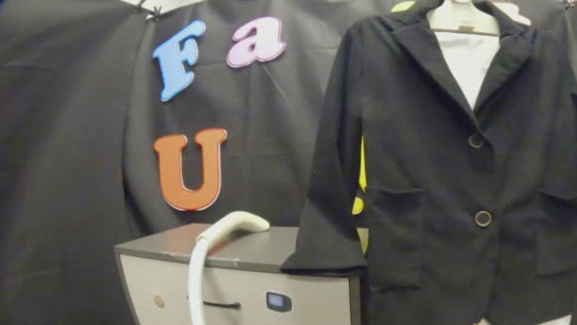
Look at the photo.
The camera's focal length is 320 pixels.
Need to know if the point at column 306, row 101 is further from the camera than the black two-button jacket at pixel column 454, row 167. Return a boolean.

True

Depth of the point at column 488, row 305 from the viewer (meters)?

0.359 meters.

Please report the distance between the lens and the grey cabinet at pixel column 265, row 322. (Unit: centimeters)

50.3 centimeters.

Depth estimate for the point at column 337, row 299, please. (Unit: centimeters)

46.5 centimeters.

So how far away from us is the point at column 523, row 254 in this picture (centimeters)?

35.4 centimeters.

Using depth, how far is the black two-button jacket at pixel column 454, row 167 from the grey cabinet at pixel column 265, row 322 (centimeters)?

44.3 centimeters.

